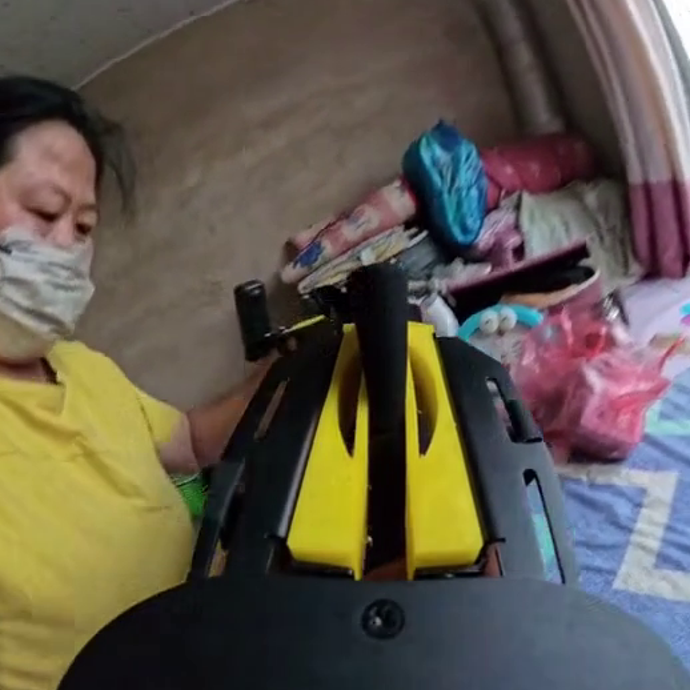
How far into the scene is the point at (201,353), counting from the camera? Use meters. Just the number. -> 2.066
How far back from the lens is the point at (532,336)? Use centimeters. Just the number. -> 71.0
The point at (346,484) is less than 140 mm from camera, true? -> Yes
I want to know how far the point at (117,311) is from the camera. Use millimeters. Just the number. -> 2011
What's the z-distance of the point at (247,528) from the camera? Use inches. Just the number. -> 2.5
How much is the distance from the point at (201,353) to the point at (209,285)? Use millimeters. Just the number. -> 384
